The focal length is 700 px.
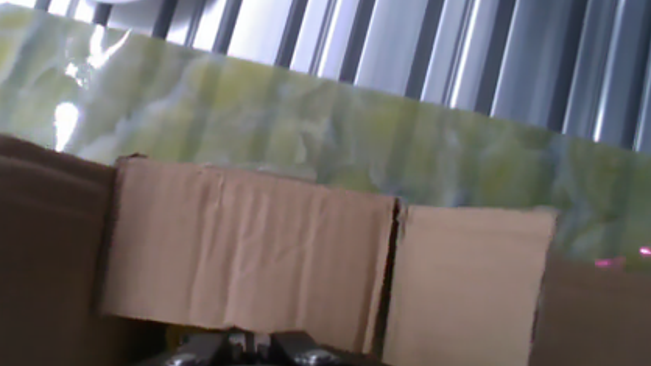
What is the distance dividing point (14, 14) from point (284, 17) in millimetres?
166

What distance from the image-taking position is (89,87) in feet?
1.334

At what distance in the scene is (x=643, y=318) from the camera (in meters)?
0.376

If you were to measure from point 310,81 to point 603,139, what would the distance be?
0.536 ft

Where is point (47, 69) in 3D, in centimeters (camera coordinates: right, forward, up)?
(-16.7, 40.9, 6.8)

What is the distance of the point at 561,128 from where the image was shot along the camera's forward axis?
15.82 inches

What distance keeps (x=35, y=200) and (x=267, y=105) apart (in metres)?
0.193

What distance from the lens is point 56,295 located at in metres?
0.239

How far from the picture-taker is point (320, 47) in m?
0.412

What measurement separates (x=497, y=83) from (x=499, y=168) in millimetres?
50

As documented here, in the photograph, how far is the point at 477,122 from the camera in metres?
0.401

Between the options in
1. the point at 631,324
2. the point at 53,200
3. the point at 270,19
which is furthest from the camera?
the point at 270,19

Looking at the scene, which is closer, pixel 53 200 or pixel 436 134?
pixel 53 200

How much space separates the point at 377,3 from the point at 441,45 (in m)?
0.045

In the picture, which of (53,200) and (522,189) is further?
(522,189)

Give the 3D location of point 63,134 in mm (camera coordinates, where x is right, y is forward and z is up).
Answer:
(-154, 402, 28)

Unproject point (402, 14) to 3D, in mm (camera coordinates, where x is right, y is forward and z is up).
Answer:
(45, 415, 99)

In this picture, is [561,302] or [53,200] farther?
[561,302]

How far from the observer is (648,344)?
1.226 feet

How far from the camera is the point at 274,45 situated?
41.2cm

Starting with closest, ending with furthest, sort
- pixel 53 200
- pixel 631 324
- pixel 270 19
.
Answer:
pixel 53 200
pixel 631 324
pixel 270 19

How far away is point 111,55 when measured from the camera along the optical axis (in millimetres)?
410

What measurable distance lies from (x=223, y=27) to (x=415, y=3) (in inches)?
4.50
